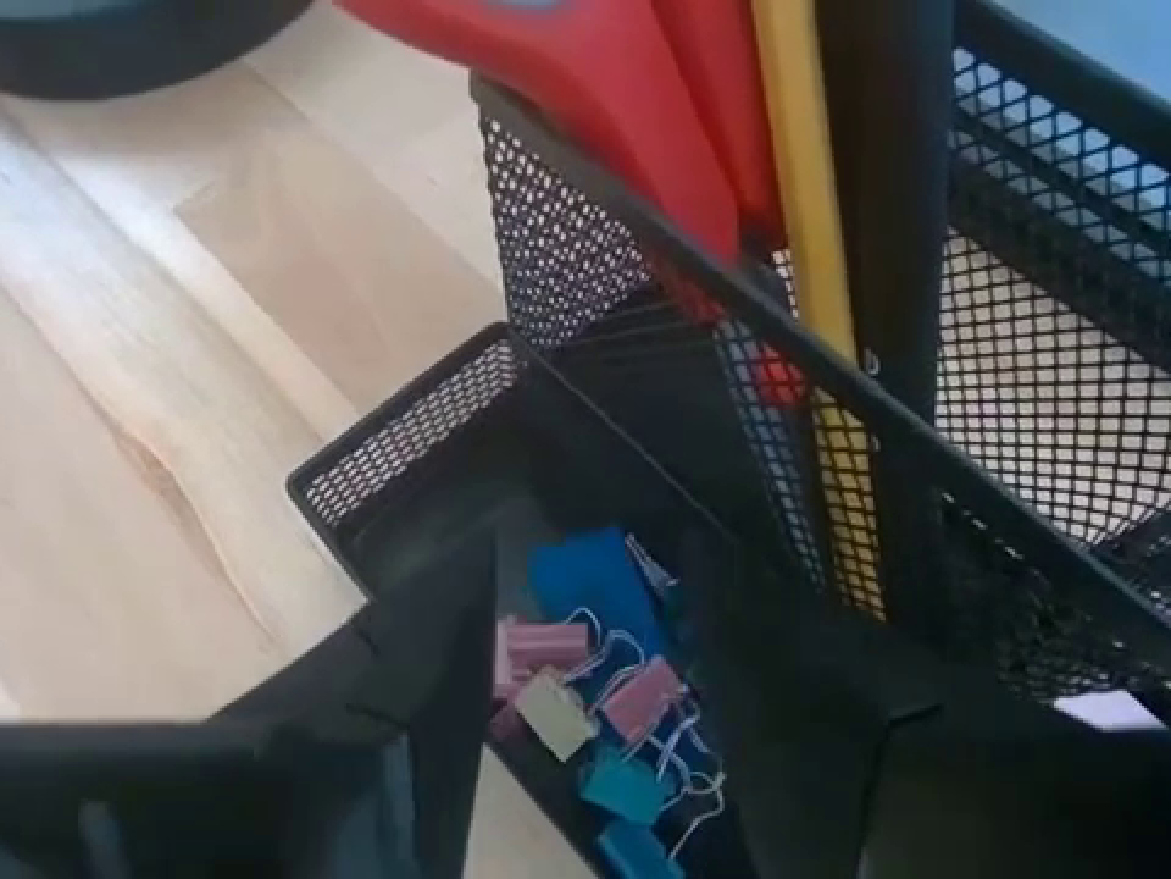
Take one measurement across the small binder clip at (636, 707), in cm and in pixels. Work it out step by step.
True size ~ 1.5 cm
Opposite edges: (615, 726), (674, 674)
Size in the image = sqrt((674 - 615)**2 + (726 - 674)**2) = 79 px
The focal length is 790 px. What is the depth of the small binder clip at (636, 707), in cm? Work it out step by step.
Depth = focal length * true size / size in the image = 790 * 1.5 / 79 = 15.0 cm
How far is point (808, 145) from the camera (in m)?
0.104
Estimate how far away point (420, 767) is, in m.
0.062
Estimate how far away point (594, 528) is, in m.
0.172
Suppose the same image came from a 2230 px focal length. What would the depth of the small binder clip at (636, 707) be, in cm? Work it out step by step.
Depth = focal length * true size / size in the image = 2230 * 1.5 / 79 = 42.3 cm
